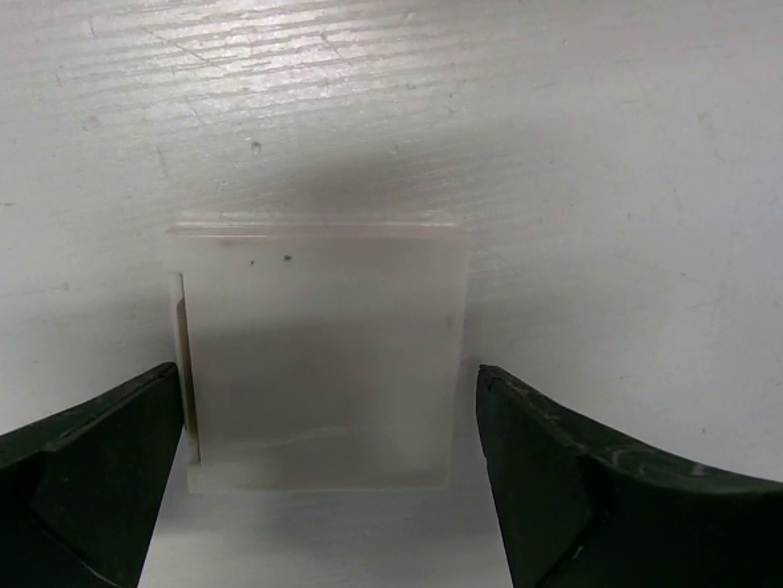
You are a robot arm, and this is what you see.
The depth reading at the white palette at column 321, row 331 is 139mm.
